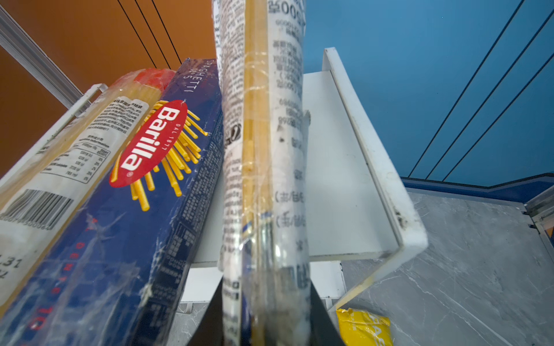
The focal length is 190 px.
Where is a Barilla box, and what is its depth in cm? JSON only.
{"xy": [101, 293], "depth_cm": 7.8}
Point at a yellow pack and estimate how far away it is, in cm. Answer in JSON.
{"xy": [364, 328], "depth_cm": 32.5}
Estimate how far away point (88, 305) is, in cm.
7.5
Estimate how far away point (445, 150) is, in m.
0.410
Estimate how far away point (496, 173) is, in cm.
41.7
